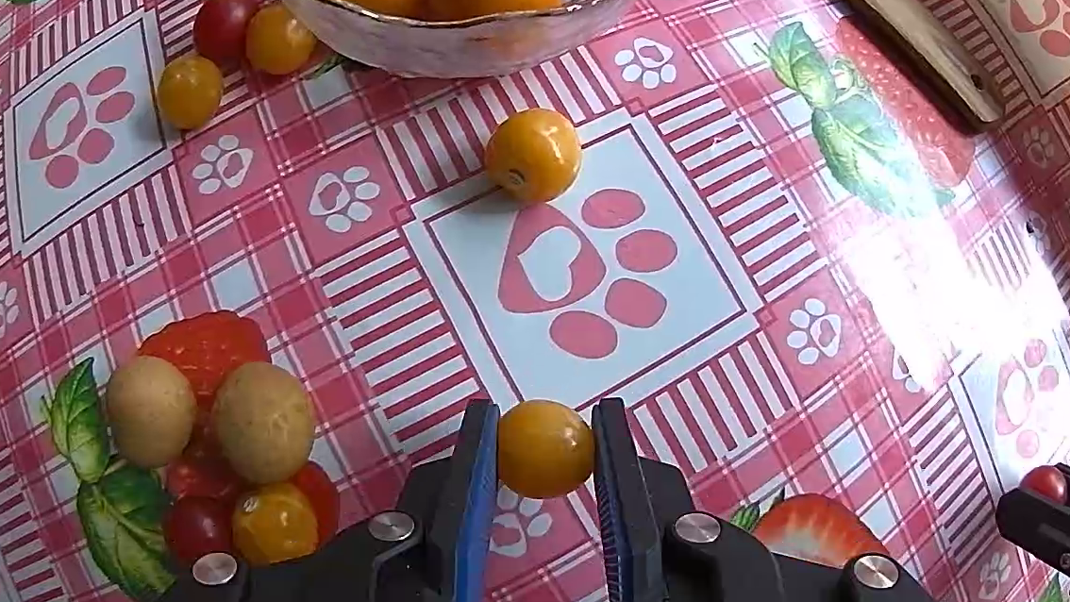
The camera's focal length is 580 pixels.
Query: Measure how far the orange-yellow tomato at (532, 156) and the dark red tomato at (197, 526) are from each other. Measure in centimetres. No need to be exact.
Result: Around 12 cm
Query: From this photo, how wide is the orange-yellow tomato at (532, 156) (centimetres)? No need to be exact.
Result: Around 2 cm
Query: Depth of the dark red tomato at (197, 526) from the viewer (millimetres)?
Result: Around 112 mm
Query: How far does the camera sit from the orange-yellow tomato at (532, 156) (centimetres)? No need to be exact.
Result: Around 14 cm
